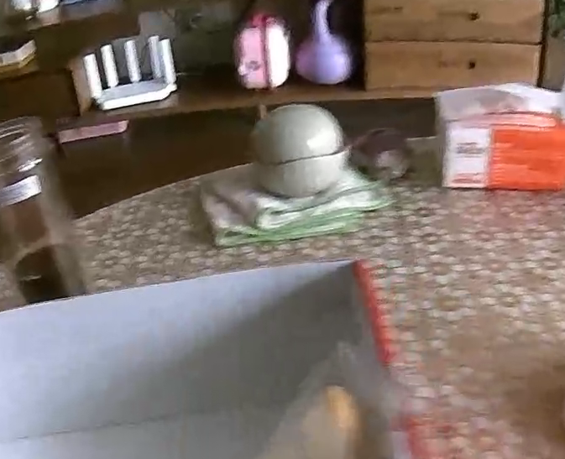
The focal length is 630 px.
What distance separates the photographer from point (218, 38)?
6.554 ft

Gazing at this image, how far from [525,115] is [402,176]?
142mm

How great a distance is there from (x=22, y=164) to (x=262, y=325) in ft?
0.65

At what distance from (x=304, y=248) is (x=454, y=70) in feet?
4.36

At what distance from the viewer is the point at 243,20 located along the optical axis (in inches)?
73.26

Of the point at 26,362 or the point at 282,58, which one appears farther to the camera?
the point at 282,58

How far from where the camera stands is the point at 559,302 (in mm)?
464

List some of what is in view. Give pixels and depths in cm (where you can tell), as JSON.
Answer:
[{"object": "orange-white carton", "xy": [505, 141], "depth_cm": 58.5}, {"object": "glass jar", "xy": [19, 199]}, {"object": "grey-green lidded pot", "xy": [297, 150], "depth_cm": 58.0}]

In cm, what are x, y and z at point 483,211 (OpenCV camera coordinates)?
(19.1, -2.1, 58.5)

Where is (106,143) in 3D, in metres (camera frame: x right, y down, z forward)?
(-0.583, -0.300, 2.028)

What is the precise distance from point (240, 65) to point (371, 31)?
375 millimetres

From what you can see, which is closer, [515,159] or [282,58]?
[515,159]

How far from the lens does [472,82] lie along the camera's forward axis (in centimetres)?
172.1

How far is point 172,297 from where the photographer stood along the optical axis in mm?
352

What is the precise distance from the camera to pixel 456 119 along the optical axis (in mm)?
602

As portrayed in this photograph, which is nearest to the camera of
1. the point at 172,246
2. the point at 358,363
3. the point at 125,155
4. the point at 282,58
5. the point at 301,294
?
the point at 358,363

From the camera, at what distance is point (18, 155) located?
401 mm

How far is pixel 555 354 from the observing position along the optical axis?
417 mm
